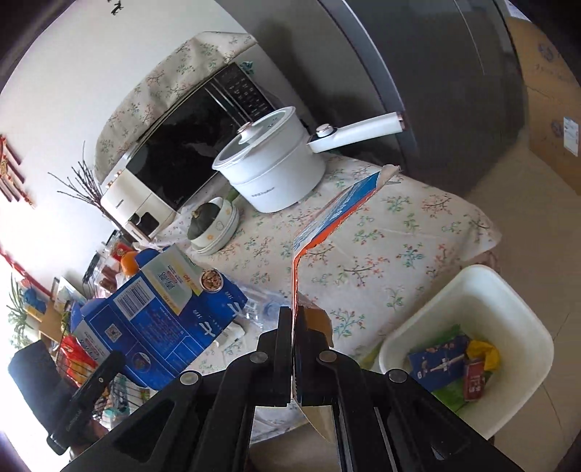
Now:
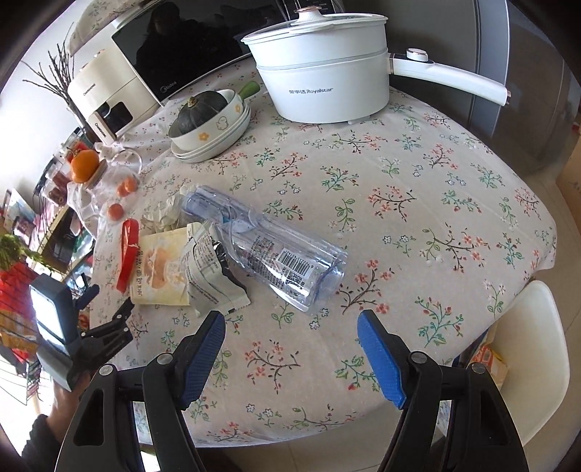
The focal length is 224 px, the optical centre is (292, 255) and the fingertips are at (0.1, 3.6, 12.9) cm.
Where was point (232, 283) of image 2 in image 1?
[233, 323]
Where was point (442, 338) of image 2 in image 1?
[349, 332]
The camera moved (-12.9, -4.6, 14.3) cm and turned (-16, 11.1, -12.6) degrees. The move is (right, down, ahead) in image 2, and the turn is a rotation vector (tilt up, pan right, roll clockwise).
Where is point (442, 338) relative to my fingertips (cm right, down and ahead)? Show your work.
In image 1: (349, 332)
Lens distortion: too large to triangulate
Depth ≈ 15.6 cm
Right of the camera ≈ 13.4 cm
Down from the camera ≈ 7.3 cm
From the fingertips = (right, down, depth) - fingertips = (13.4, 7.3, 15.6) - (0.1, 3.6, 12.9) = (13.3, 3.7, 2.7) cm
Between the fingers? no
